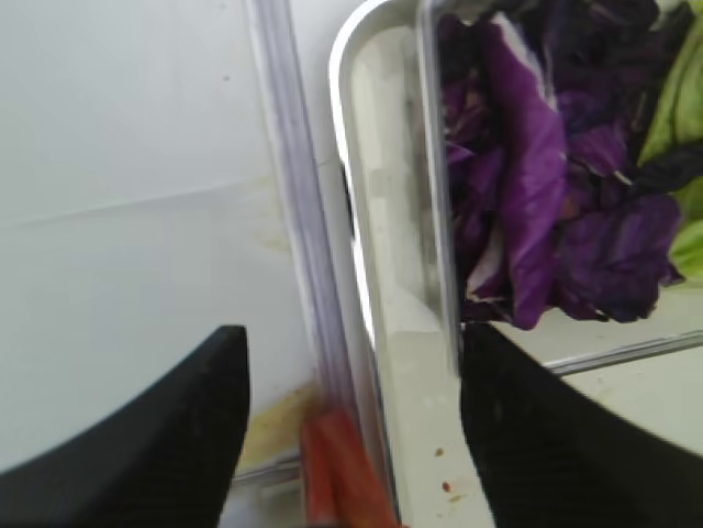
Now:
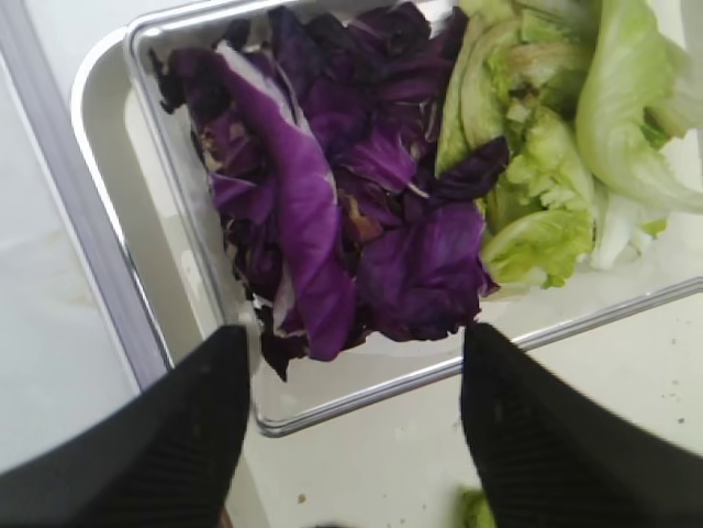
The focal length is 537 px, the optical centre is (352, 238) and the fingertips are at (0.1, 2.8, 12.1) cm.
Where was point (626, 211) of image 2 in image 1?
out of view
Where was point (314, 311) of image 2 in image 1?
[524, 281]
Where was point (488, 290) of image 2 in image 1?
[670, 282]
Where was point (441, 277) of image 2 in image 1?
[632, 263]
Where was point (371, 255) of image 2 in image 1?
[569, 234]
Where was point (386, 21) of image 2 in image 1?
[623, 8]
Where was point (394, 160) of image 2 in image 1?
[608, 144]
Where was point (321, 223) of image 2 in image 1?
[548, 198]
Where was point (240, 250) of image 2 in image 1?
[454, 214]
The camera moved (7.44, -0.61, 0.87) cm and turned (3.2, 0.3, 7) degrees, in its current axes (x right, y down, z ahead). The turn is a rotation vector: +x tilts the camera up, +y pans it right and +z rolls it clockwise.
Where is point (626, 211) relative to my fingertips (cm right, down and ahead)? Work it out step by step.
In image 1: out of view, so can't triangulate
Depth by eye ≈ 21.5 cm
Right of the camera = (x - centre x) × depth / focal length = (626 - 352) × 21.5 / 537 = 11.0 cm
Down from the camera = (y - centre y) × depth / focal length = (211 - 238) × 21.5 / 537 = -1.1 cm
From the fingertips = (right, down, depth) - fingertips = (11.0, -1.1, 21.5) - (0.1, 2.8, 12.1) = (10.9, -3.9, 9.4) cm
Between the fingers? no
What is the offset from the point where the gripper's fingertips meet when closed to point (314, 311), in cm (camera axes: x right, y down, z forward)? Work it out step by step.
In image 1: (524, 281)
Lens distortion: small
Corrected for the turn = (524, 281) rotated by (-3.2, -0.3, -7) degrees = (528, 290)
Disparity in x = 528 - 314 = 214 px
Pixels from centre = 528 - 352 = 176 px
Depth = (focal length × move right - pixels from centre × move ahead) / disparity = (537 × 7.44 - 176 × 0.87) / 214 = (3995.28 - 153.12) / 214 = 3842.16 / 214 = 18.0 cm
Right of the camera = (x - centre x) × depth / focal length = (314 - 352) × 18.0 / 537 = -1.3 cm
Down from the camera = (y - centre y) × depth / focal length = (311 - 238) × 18.0 / 537 = 2.4 cm
From the fingertips = (right, down, depth) - fingertips = (-1.3, 2.4, 18.0) - (0.1, 2.8, 12.1) = (-1.4, -0.4, 5.9) cm
Between the fingers? no
